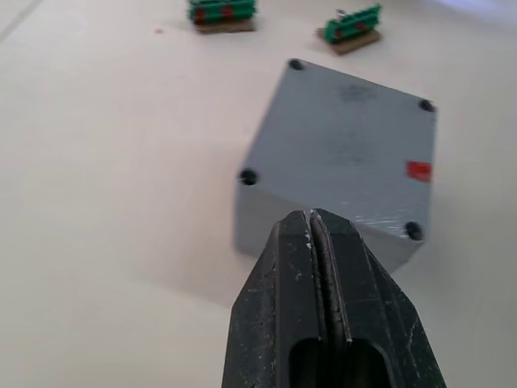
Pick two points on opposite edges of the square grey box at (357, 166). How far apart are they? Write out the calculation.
True span ≈ 6.5 cm
Edge pixels: (248, 154), (429, 175)
Apparent span = √((429 − 248)² + (175 − 154)²) = 182 px
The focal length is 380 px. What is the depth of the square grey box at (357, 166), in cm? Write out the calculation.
Distance from the camera = focal length × true span / apparent span = 380 × 6.5 / 182 = 13.6 cm
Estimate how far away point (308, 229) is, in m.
0.081
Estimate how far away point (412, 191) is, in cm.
13.0
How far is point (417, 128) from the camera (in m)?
0.147
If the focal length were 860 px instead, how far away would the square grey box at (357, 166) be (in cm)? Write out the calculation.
Distance from the camera = focal length × true span / apparent span = 860 × 6.5 / 182 = 30.7 cm
